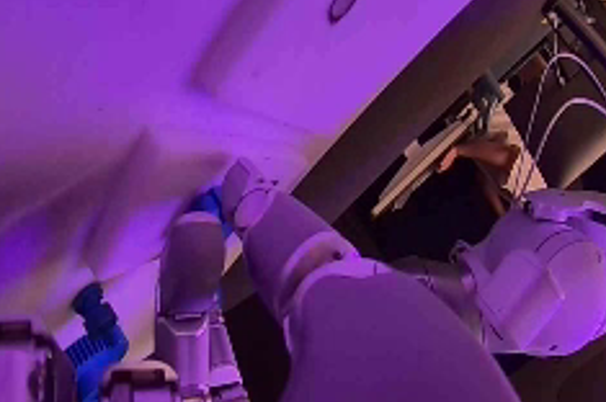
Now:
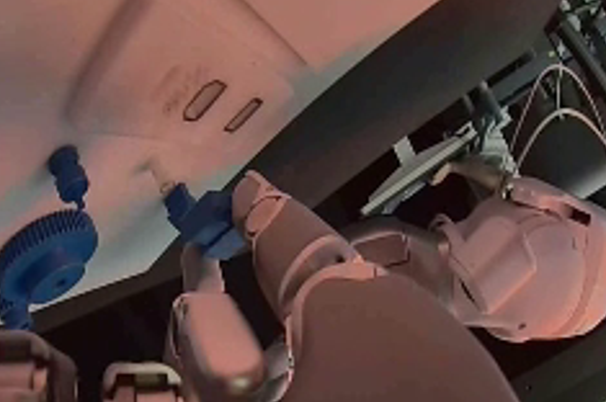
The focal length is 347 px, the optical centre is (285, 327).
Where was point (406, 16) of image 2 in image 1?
[412, 56]
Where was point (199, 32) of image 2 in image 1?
[211, 152]
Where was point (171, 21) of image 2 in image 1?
[181, 156]
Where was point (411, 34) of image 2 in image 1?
[416, 65]
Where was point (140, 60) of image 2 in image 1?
[154, 199]
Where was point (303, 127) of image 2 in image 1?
[315, 176]
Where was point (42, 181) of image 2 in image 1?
[70, 319]
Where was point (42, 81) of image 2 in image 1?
[56, 245]
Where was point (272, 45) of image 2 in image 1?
[283, 129]
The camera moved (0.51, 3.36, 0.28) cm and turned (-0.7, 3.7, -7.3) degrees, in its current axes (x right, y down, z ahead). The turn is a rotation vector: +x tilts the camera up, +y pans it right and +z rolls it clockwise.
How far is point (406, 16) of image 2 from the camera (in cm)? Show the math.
Match in image 1: (412, 56)
Lens distortion: too large to triangulate
Estimated depth ≈ 17.6 cm
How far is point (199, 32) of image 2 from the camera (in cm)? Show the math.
Match in image 1: (211, 152)
Lens distortion: too large to triangulate
Estimated depth ≈ 10.7 cm
